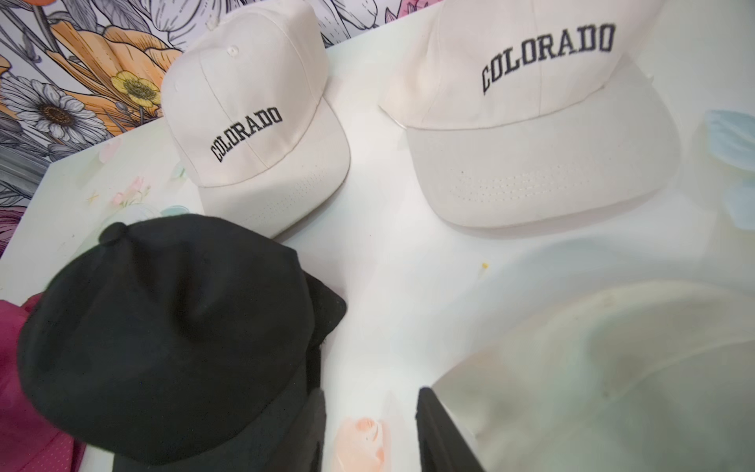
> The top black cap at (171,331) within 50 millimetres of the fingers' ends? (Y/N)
N
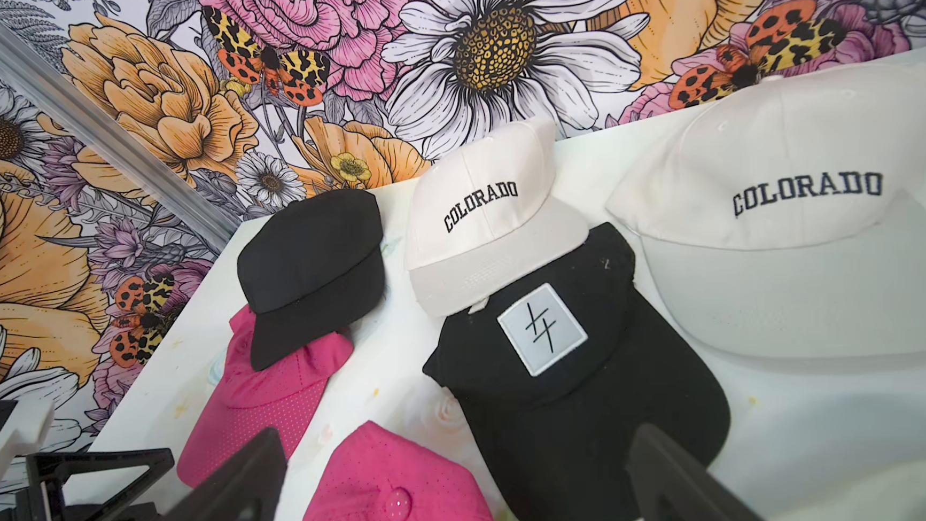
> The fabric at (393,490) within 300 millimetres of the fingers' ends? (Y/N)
Y
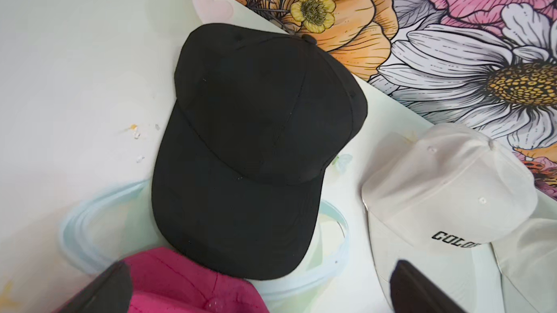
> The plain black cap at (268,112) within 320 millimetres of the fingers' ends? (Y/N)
Y
